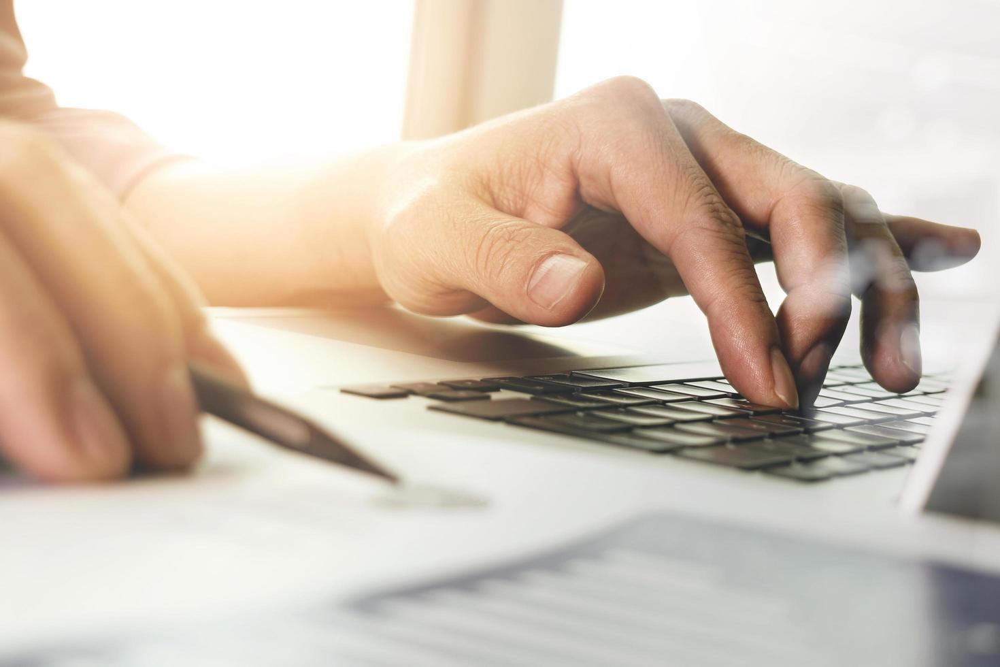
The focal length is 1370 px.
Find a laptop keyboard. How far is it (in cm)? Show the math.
Location: (701, 415)
Opposite edges: (341, 390), (926, 430)
Span in pixels = √((926 − 341)² + (430 − 390)²) = 586 px
Actual span ≈ 20.0 cm
Distance from the camera = focal length × actual span / span in pixels = 1370 × 20.0 / 586 = 46.8 cm
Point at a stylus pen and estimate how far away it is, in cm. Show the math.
Location: (276, 422)
Opposite edges: (192, 382), (398, 480)
Span in pixels = √((398 − 192)² + (480 − 382)²) = 228 px
Actual span ≈ 5.5 cm
Distance from the camera = focal length × actual span / span in pixels = 1370 × 5.5 / 228 = 33.0 cm
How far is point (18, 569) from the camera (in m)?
0.29
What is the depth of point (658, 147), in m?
0.65
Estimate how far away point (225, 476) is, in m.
0.32
